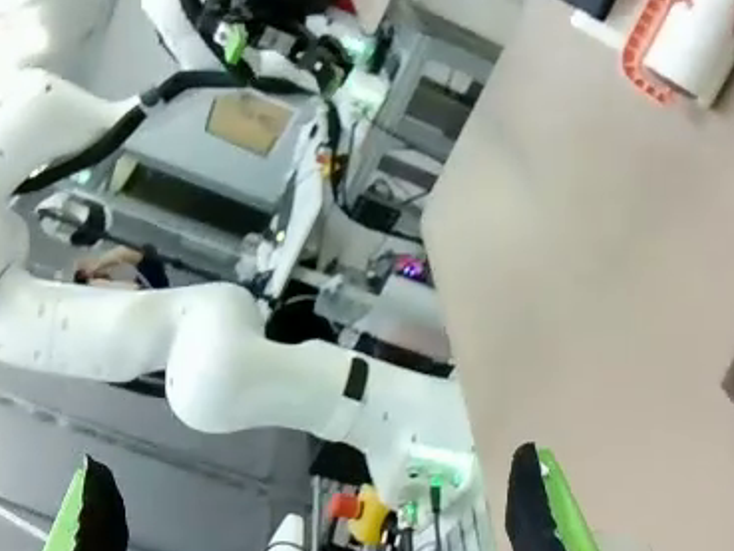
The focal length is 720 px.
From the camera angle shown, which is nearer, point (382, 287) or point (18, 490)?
point (382, 287)

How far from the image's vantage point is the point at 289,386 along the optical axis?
2.553ft

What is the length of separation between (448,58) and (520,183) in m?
1.489

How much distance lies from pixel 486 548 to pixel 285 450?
353.3cm

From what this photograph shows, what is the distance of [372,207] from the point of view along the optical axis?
228.3 centimetres

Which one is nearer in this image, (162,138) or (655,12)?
(655,12)

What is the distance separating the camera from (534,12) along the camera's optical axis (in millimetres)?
821

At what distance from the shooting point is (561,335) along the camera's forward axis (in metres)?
0.534

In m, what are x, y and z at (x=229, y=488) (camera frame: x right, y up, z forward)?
(-0.732, -1.171, 3.823)

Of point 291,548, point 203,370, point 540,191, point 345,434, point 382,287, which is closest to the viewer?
point 540,191

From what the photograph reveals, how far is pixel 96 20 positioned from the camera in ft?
16.064

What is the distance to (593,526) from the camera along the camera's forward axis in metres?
0.413

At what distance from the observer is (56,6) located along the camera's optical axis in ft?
13.155

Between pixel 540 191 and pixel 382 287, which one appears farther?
pixel 382 287

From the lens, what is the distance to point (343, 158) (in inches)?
91.67

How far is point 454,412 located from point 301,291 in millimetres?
1689

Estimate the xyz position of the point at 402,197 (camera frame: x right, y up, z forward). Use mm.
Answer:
(116, 246, 2312)

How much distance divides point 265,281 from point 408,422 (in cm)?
179.0

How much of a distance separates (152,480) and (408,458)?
313.0cm

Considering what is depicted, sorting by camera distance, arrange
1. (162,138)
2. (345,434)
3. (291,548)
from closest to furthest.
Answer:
1. (345,434)
2. (291,548)
3. (162,138)

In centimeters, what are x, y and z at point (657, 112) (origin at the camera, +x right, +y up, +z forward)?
(21.9, 11.9, 50.6)

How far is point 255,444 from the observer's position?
4104mm

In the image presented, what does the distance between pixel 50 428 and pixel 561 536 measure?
12.508ft
